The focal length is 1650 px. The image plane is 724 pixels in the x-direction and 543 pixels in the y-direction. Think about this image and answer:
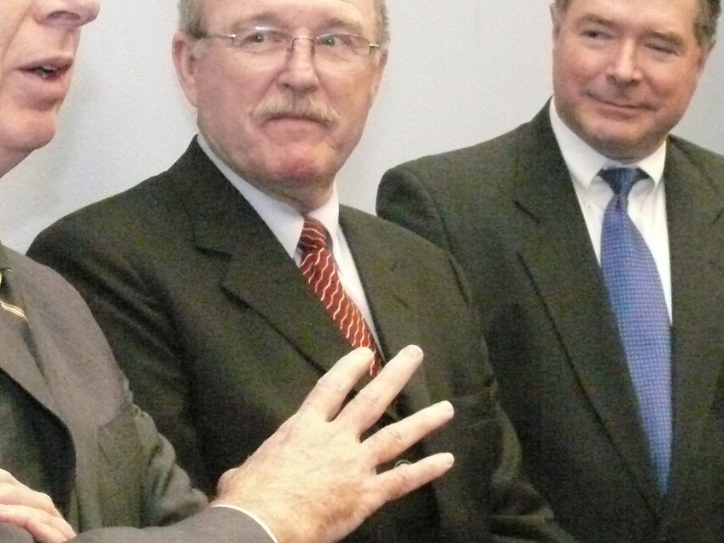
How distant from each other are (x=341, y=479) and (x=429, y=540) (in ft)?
1.54

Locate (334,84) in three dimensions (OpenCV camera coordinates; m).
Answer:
(-0.03, -0.22, 1.96)

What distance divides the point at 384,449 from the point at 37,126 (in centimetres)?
44

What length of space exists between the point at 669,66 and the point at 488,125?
2.62ft

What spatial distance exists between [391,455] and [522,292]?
823 millimetres

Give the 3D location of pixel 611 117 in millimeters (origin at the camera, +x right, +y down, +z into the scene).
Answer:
(372, -230, 2466)

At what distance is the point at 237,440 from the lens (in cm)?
184

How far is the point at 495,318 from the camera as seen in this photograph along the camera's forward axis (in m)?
2.39

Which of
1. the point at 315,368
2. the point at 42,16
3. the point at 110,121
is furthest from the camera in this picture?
the point at 110,121

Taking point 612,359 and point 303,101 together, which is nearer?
point 303,101

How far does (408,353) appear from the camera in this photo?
5.45 ft

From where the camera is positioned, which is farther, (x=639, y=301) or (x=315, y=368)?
(x=639, y=301)

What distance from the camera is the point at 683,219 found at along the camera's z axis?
8.11 feet

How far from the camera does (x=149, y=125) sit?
7.60 ft

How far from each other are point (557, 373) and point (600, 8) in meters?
0.57

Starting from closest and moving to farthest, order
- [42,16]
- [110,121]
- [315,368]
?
[42,16] < [315,368] < [110,121]

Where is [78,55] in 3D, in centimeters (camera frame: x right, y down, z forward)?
(-37, -28, 217)

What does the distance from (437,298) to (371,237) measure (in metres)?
0.11

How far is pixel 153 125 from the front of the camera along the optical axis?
7.63ft

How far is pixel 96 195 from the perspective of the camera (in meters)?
2.22

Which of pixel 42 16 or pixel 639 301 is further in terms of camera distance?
pixel 639 301

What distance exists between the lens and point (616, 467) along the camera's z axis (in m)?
2.31

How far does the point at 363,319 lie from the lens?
6.52 feet
